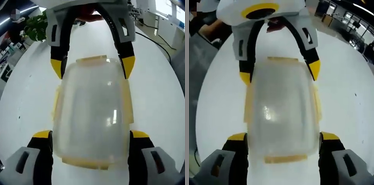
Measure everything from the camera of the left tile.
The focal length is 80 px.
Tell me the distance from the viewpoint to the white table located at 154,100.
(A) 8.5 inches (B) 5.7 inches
(B)
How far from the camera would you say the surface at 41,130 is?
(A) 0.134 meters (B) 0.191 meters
(B)
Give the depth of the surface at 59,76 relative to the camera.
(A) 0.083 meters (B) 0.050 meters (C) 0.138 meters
(C)
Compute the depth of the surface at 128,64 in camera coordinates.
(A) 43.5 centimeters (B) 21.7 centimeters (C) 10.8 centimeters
(C)
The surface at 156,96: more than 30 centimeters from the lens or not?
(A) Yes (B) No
(B)
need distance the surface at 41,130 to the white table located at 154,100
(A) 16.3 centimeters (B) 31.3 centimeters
(B)
